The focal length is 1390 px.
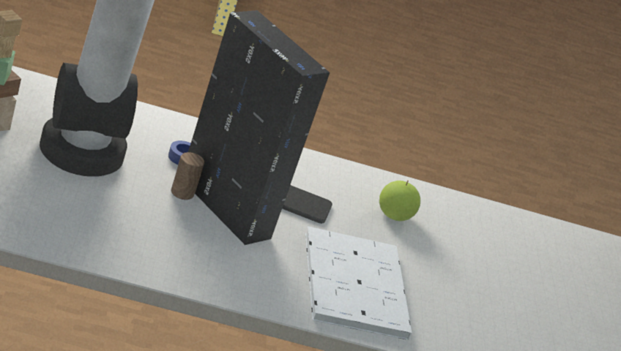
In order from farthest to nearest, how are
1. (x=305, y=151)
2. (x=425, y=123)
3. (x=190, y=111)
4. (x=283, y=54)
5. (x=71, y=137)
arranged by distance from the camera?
(x=425, y=123) → (x=190, y=111) → (x=305, y=151) → (x=71, y=137) → (x=283, y=54)

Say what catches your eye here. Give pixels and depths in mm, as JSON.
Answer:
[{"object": "book", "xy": [357, 284], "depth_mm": 2155}, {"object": "block", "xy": [9, 23], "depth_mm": 2133}]

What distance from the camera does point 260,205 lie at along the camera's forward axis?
214.0 centimetres

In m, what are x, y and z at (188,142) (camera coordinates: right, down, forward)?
(-0.206, -0.055, 2.345)

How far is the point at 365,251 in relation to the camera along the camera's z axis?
2.237m

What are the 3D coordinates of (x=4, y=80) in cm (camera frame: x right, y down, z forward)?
(-48.0, -15.0, 218.1)

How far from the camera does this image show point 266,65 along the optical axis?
2.076 meters

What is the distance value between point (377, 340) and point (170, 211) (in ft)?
1.282

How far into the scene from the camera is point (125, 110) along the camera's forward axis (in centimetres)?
216.9

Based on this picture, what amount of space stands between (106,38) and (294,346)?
132.5cm

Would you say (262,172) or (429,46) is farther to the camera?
(429,46)

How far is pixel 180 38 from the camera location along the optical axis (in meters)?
4.328

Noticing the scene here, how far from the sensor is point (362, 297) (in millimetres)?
2131

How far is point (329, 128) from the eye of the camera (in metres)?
4.136

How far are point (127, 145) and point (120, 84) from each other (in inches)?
5.69

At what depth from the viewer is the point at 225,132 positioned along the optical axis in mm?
2173

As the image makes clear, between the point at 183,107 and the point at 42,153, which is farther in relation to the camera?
the point at 183,107

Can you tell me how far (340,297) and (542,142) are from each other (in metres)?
2.480
